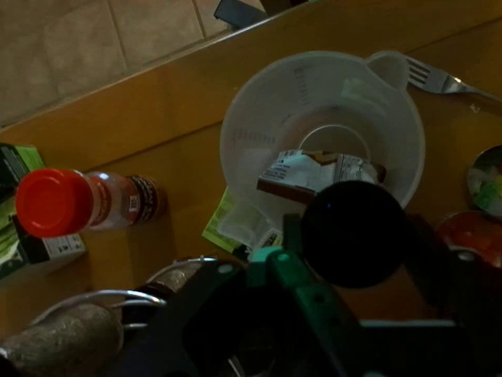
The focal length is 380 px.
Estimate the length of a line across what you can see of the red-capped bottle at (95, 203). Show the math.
Actual size ≈ 13.5 cm
Edge pixels: (15, 203), (165, 203)
Apparent size = 165 − 15 = 150 px
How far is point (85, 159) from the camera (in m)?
0.427
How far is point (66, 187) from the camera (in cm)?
28.0
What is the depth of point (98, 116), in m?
0.425
